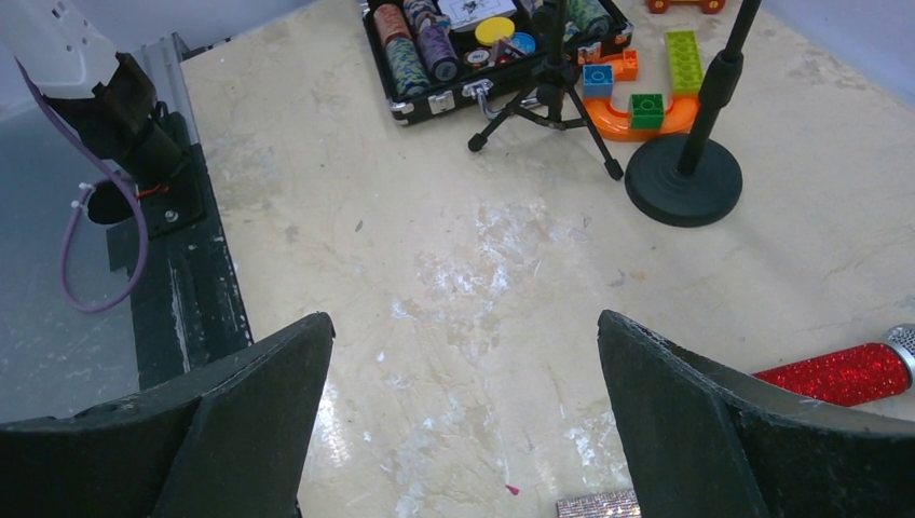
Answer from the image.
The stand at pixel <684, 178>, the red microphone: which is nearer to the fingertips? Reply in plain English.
Go with the red microphone.
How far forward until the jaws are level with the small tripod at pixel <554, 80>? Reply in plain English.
35.4 cm along the approach axis.
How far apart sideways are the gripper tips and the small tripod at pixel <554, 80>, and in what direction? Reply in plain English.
Close to 8.7 cm to the right.
